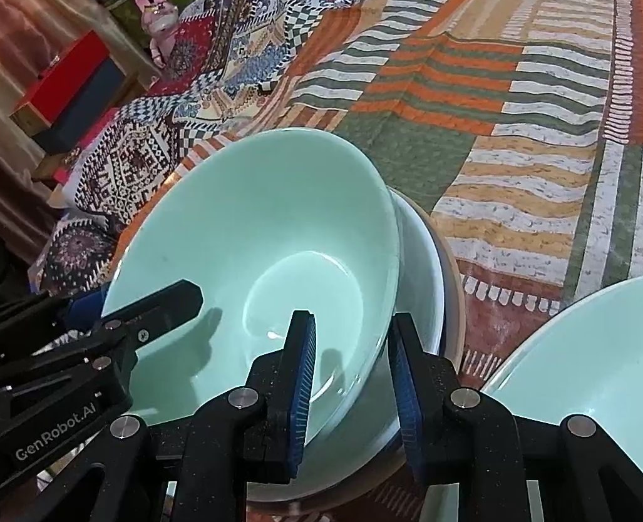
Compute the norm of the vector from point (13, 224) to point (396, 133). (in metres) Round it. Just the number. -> 1.58
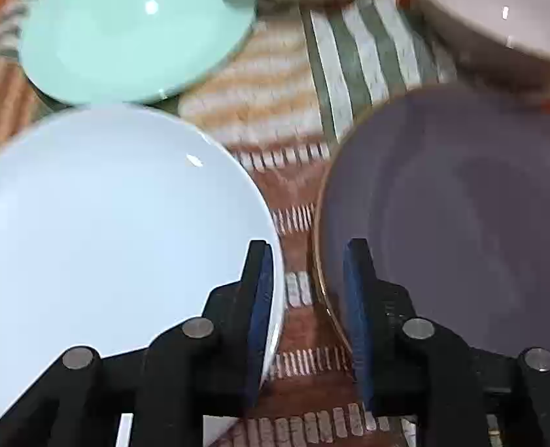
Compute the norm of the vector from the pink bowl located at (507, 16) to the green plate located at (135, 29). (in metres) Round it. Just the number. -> 0.30
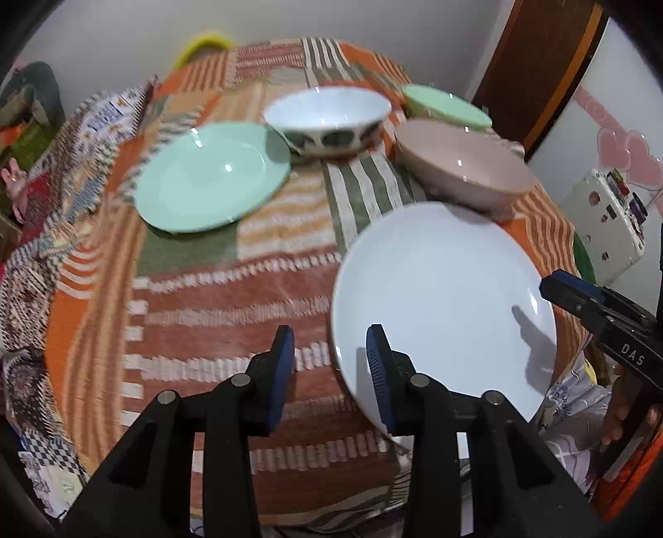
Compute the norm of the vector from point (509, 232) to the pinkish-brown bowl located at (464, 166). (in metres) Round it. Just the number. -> 0.10
